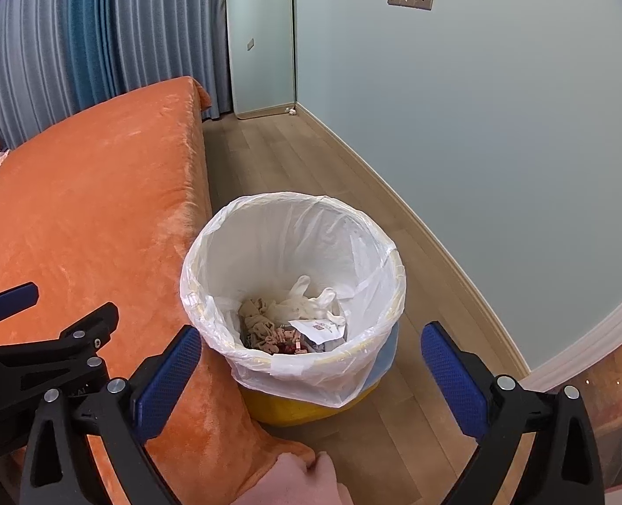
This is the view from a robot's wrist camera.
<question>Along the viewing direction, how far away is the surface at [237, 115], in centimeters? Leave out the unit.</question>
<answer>182.7</answer>
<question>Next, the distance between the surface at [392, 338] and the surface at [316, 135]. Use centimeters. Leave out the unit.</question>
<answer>160.5</answer>
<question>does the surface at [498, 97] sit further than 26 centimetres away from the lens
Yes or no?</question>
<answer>Yes.</answer>
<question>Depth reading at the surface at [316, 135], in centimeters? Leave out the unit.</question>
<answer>164.9</answer>
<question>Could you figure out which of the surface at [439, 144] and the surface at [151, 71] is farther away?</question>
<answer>surface at [151, 71]</answer>
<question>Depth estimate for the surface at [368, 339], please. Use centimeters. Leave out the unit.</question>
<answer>24.5</answer>
